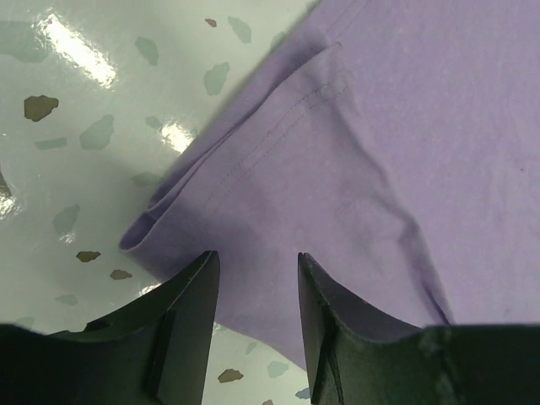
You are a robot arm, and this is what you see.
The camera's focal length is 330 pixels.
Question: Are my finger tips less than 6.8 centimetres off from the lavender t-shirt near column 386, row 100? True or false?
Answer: false

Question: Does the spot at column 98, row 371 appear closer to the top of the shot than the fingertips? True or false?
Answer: false

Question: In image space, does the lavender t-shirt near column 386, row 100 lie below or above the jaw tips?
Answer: above

